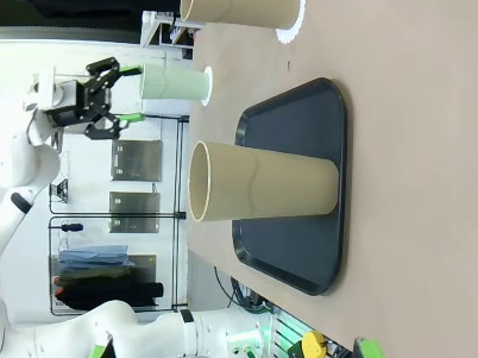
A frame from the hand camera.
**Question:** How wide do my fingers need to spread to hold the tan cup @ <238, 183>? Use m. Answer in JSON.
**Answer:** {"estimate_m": 0.070}

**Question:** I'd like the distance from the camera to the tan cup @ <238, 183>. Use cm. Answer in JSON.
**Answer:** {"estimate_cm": 42.7}

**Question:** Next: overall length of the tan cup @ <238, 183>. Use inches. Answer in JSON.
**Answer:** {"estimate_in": 6.7}

